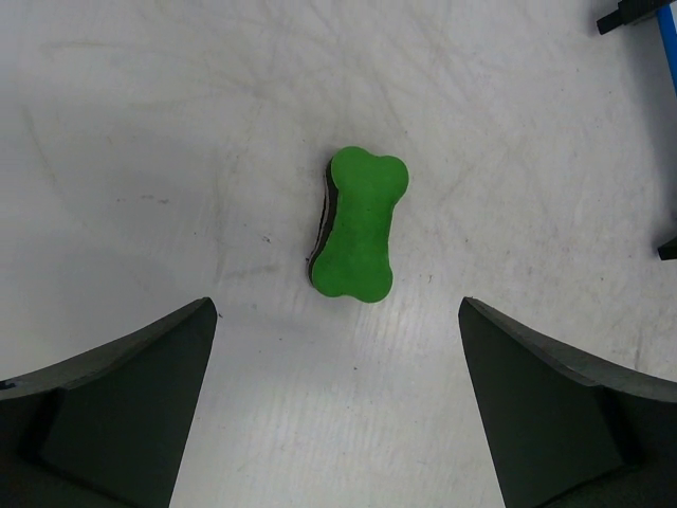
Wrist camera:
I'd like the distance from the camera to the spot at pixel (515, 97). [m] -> 0.237 m.
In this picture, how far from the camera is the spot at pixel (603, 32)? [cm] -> 24.5 cm.
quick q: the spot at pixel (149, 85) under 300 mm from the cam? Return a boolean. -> True
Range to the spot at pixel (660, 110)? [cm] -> 26.2 cm.
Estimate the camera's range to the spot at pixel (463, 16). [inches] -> 9.0 in.
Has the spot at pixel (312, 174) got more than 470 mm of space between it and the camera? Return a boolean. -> False
